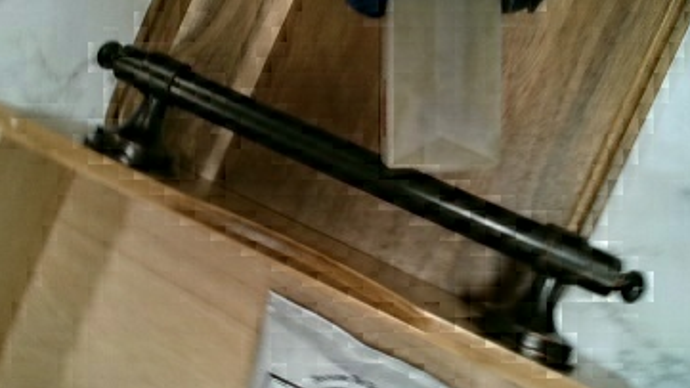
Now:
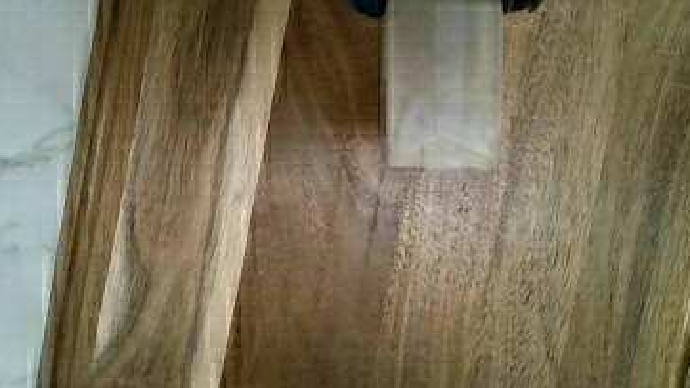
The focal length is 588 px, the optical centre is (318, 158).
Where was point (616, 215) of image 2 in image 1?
[590, 12]
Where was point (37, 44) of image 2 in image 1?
out of view
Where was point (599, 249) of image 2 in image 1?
[569, 36]
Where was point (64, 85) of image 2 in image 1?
out of view
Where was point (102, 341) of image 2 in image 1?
[181, 35]
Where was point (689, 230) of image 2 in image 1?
[647, 35]
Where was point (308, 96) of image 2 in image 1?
out of view
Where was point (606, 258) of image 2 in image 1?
[574, 45]
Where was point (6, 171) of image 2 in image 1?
out of view
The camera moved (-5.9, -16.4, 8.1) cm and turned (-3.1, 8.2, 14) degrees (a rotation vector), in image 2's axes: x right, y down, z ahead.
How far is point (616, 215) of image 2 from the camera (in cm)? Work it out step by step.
In image 1: (590, 12)
Lens distortion: small
With the camera's turn undone = (590, 12) rotated by (3.1, -8.2, -14) degrees = (453, -64)
Parallax in y = -64 - 215 = -279 px
Pixels from centre = -64 - 158 = -222 px
Depth = (focal length · move down - pixels from centre · move ahead) / parallax = (588 · (-16.4) - (-222) · 8.1) / (-279) = (-9643.2 - (-1798.2)) / (-279) = -7845 / (-279) = 28.1 cm
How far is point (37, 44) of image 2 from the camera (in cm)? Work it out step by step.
In image 1: out of view, so can't triangulate
Depth ≈ 30.4 cm
